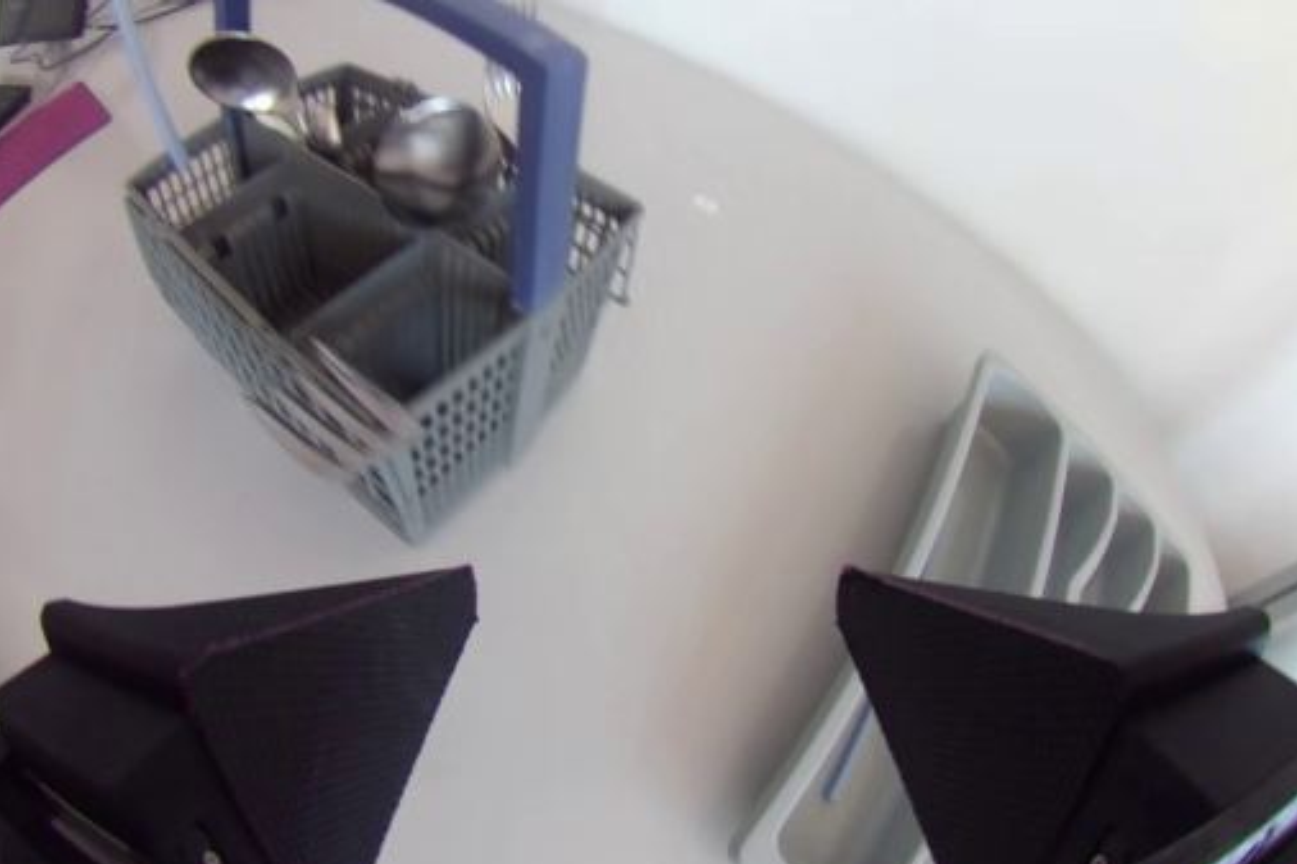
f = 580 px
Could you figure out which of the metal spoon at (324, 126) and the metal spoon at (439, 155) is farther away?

the metal spoon at (324, 126)

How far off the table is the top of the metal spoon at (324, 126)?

12.9 cm

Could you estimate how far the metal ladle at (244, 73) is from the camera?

16.9 cm

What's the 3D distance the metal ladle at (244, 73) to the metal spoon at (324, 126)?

5.1 cm

